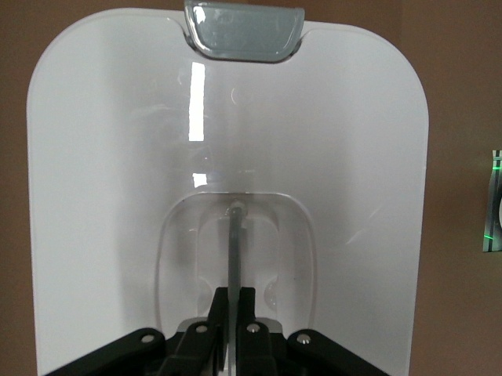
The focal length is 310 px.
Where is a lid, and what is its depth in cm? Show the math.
Position in the image: (109, 197)
Endpoints: (29, 192), (423, 192)
Size in pixels = 423 - 29 = 394 px
True size ≈ 22.3 cm
Distance = focal length · true size / size in pixels = 310 · 22.3 / 394 = 17.5 cm
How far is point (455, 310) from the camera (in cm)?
54.5
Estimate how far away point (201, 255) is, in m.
0.189
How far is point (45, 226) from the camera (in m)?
0.165
